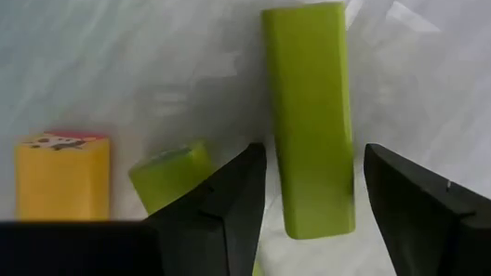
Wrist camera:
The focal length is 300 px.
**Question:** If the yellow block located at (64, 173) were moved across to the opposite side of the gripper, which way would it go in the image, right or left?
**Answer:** Right.

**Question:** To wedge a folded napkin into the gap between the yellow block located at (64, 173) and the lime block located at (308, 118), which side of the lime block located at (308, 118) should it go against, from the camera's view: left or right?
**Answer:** Left.

